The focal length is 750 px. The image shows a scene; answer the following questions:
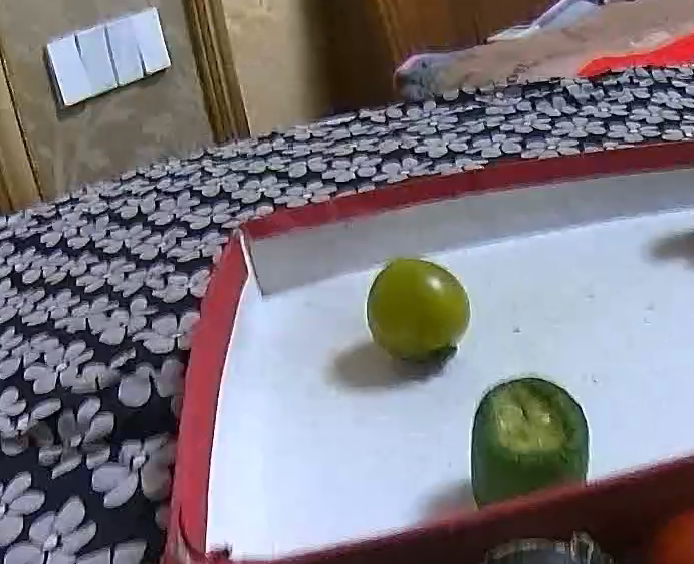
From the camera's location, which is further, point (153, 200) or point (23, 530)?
point (153, 200)

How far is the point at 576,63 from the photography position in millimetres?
1082

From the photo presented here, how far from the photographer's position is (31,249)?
0.520 metres

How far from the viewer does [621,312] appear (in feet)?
0.859

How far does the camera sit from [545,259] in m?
0.308

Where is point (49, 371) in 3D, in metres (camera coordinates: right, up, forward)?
(-0.140, -0.035, 0.331)

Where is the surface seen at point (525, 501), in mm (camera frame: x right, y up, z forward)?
(36, -44, 145)

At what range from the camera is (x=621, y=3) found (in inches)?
59.96

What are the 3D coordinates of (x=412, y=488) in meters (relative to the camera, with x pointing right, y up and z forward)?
(0.018, -0.057, 0.204)

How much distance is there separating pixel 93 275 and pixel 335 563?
335 mm

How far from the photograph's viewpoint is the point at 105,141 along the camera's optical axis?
3.218 feet

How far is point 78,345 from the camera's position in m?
0.347

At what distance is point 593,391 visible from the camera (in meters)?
0.225

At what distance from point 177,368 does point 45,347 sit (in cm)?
11.2

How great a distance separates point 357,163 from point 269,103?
0.753 metres

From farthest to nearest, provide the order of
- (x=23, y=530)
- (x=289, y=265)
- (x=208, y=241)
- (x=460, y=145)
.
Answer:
(x=460, y=145), (x=208, y=241), (x=289, y=265), (x=23, y=530)

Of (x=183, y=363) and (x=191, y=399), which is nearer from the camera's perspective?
(x=191, y=399)

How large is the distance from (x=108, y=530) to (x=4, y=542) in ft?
0.150

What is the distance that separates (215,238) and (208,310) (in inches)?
7.15

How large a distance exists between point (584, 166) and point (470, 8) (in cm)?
114.1

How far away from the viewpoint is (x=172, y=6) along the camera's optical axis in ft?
3.345

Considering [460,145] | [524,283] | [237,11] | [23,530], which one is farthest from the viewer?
[237,11]

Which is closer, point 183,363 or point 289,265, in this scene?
point 183,363
